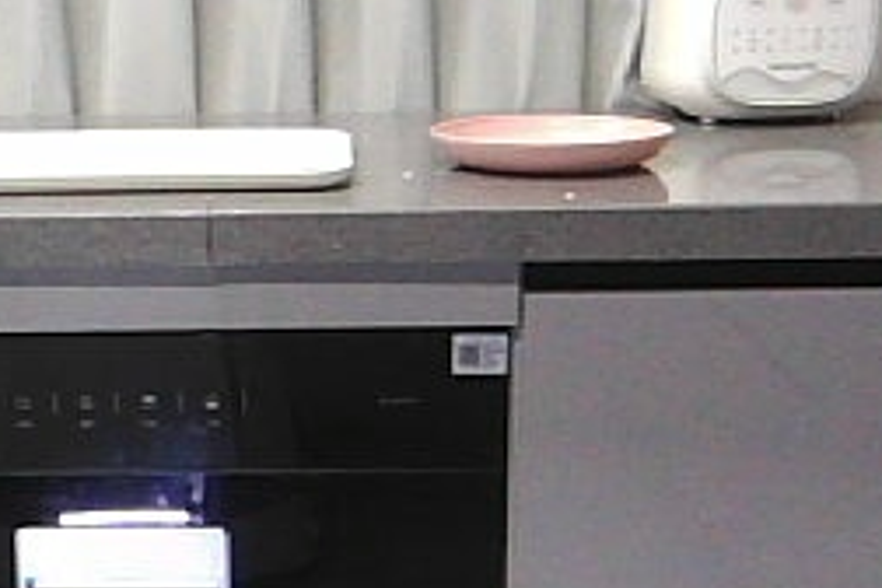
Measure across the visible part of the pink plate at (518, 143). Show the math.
Real size: about 16.7 cm
Edge pixels: (442, 143), (659, 143)
Apparent size = 659 - 442 = 217 px
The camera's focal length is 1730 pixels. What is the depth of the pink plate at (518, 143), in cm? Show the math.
Distance from the camera = focal length * real size / apparent size = 1730 * 16.7 / 217 = 133.1 cm
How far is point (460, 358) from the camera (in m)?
1.263
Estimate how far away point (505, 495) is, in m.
1.292
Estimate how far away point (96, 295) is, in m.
1.256
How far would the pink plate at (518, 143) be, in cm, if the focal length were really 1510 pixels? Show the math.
Distance from the camera = focal length * real size / apparent size = 1510 * 16.7 / 217 = 116.2 cm
